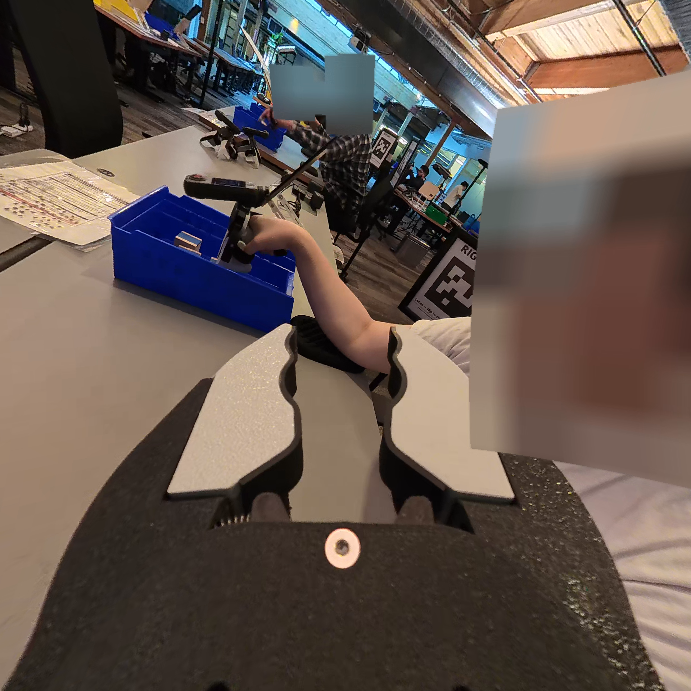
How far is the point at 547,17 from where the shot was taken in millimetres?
3264

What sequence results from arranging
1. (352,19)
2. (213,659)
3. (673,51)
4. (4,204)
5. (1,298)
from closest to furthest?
1. (213,659)
2. (1,298)
3. (4,204)
4. (673,51)
5. (352,19)

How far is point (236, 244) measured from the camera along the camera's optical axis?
1.660ft

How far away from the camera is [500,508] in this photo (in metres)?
0.060

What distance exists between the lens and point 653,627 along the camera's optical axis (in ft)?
0.730

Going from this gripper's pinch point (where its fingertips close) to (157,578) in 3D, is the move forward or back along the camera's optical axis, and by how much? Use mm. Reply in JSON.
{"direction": "back", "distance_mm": 99}

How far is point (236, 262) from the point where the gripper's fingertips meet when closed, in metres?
0.462

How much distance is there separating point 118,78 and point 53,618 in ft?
19.142

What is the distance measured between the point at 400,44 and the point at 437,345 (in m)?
6.362

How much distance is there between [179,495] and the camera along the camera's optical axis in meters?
0.061

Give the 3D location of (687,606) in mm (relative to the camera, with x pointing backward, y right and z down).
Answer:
(-222, 262, 200)

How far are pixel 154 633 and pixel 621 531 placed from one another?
39.4 cm

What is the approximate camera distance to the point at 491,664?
0.038 m

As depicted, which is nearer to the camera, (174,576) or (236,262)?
(174,576)

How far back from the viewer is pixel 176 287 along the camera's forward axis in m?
0.480

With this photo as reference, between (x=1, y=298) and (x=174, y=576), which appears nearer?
(x=174, y=576)

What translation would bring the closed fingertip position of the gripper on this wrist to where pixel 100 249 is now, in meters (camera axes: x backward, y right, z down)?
(-0.347, -0.414, -0.155)

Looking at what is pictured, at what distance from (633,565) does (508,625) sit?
345 mm

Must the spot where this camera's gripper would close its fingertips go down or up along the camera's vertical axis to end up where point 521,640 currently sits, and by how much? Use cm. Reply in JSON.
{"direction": "down", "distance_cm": 4.9}

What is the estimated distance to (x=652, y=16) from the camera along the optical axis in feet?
9.610

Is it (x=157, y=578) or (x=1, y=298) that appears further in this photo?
(x=1, y=298)

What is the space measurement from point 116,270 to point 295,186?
131.4 cm

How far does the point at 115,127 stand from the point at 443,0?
219.47 inches

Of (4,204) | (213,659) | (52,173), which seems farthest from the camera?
(52,173)

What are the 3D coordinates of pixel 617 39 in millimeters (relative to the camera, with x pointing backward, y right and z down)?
(-3487, 3270, -3677)

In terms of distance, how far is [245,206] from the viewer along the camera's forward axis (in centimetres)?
49.1

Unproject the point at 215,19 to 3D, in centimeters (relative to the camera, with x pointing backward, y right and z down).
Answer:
(-468.6, -209.7, -527.4)
